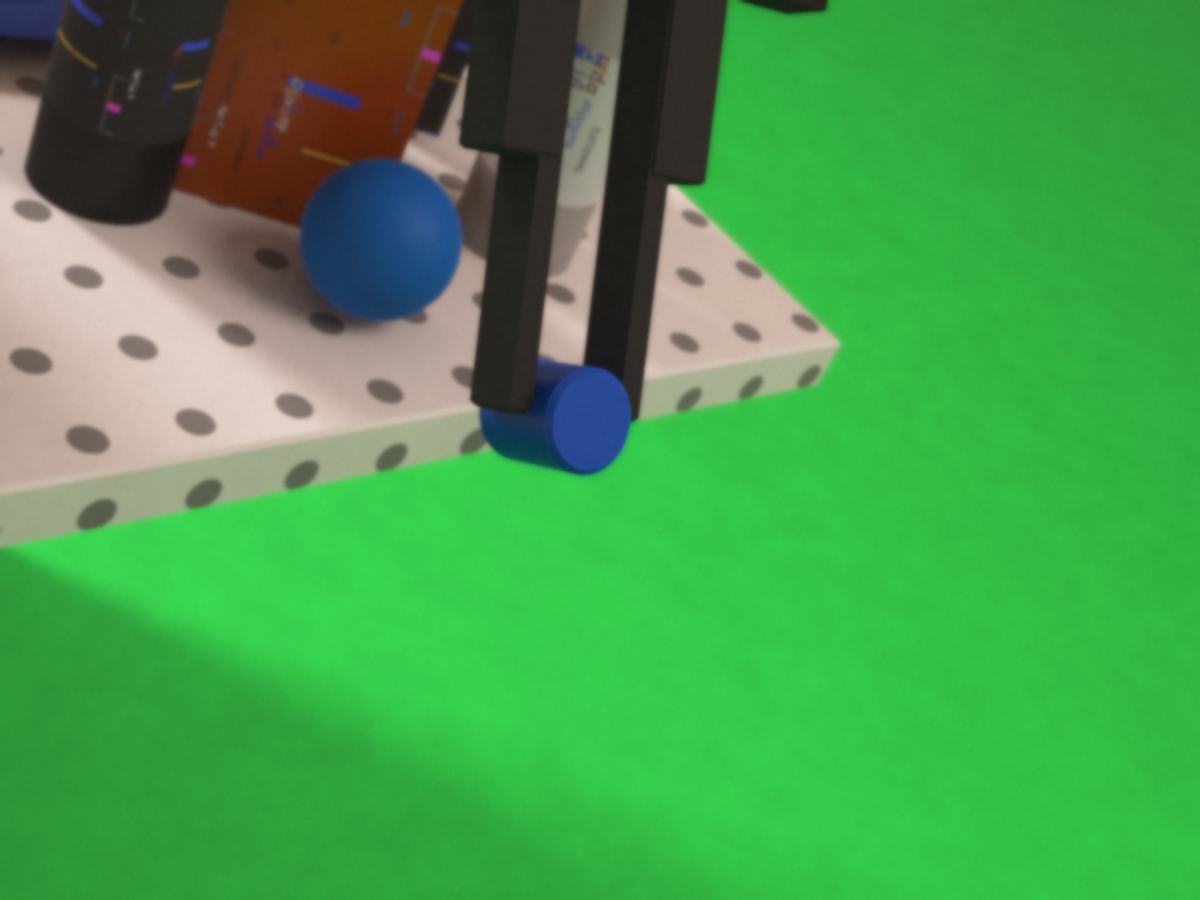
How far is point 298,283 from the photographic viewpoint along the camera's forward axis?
30.98 inches

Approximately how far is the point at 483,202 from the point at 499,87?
0.431m

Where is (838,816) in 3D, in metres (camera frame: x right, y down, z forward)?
(0.239, 0.367, 1.879)

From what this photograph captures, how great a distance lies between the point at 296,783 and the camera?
1.638 meters

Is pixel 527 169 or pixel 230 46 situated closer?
pixel 527 169

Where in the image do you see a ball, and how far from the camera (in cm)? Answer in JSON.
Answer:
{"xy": [380, 240], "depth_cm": 74.0}

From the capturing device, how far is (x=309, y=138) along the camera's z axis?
31.23 inches

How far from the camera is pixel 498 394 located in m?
0.435

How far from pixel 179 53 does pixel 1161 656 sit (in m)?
1.880

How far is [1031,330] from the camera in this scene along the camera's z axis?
2.930 meters

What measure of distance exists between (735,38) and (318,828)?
7.019ft

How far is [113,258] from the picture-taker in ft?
2.459

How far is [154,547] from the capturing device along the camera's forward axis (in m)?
1.797

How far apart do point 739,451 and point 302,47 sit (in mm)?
1600

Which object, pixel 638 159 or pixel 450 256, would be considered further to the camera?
pixel 450 256

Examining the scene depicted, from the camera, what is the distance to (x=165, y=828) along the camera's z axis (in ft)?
5.074

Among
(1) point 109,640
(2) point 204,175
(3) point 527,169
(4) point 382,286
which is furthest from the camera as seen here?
(1) point 109,640

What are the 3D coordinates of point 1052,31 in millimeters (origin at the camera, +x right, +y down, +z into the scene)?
(1005, -929, 4167)
